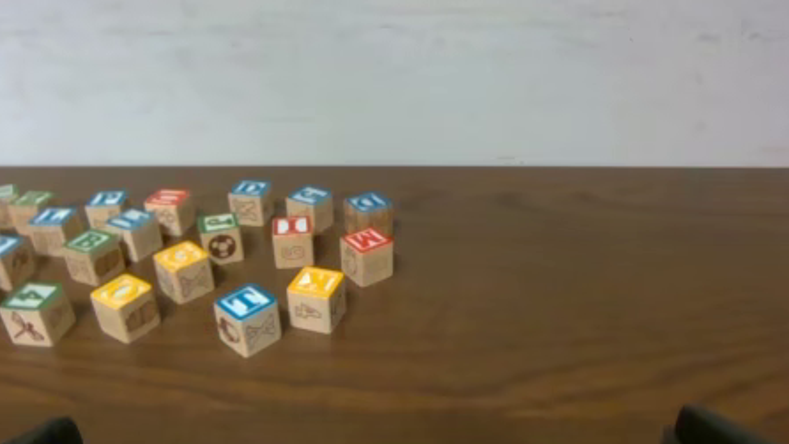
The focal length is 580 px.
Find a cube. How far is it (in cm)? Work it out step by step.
Location: (250, 329)
Opposite edges: (219, 336), (277, 304)
Size in pixels = √((277 - 219)² + (336 - 304)²) = 66 px
Real size ≈ 4.3 cm
Distance from the camera = focal length · real size / size in pixels = 580 · 4.3 / 66 = 37.8 cm
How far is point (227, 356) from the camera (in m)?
0.364
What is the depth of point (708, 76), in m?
0.549
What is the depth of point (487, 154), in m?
0.606
